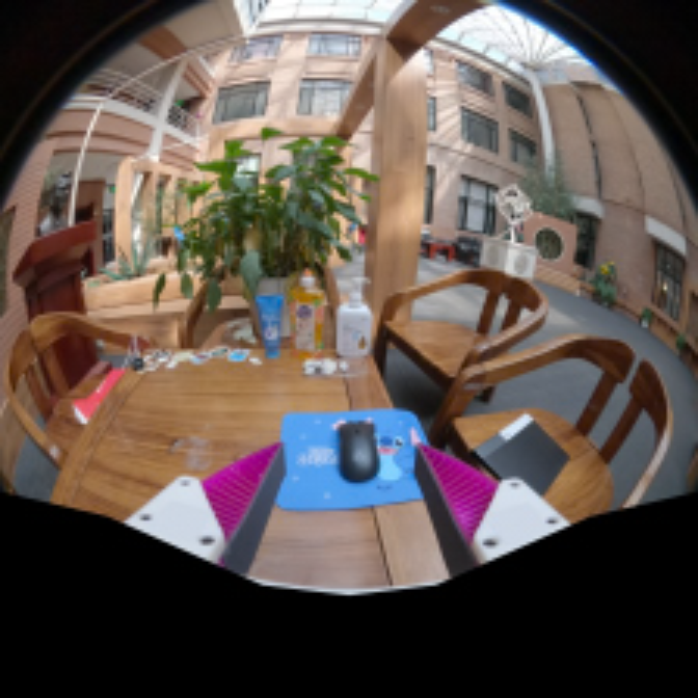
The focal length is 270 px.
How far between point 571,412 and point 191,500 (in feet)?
6.80

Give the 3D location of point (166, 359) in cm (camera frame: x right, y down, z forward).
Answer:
(-49.6, 3.2, 61.8)

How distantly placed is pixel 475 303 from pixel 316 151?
9.814 ft

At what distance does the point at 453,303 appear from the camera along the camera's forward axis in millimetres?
3141

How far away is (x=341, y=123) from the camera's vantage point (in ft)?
10.02

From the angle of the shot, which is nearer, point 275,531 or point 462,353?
point 275,531

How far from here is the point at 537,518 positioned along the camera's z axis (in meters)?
0.06

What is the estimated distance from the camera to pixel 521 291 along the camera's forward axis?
1.10 metres

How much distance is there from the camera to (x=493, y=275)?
1.27m

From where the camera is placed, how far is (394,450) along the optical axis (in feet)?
1.38

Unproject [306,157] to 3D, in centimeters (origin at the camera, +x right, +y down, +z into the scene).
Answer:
(-16.4, -73.5, 85.2)

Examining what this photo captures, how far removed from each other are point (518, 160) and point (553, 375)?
835.4 cm

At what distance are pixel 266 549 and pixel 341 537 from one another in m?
0.10

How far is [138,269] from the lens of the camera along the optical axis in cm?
223.8

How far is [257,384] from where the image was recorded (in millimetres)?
570

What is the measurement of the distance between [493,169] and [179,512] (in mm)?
9194

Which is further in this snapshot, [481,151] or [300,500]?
[481,151]

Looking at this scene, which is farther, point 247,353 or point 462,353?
point 462,353

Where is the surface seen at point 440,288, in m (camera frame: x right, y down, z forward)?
(0.490, -0.321, 1.382)

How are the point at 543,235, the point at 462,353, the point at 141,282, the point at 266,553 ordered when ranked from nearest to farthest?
1. the point at 266,553
2. the point at 462,353
3. the point at 141,282
4. the point at 543,235

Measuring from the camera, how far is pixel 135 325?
1.51 m

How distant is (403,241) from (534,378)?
1.43 meters

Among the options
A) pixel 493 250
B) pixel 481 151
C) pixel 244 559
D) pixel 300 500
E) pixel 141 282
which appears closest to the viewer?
pixel 244 559
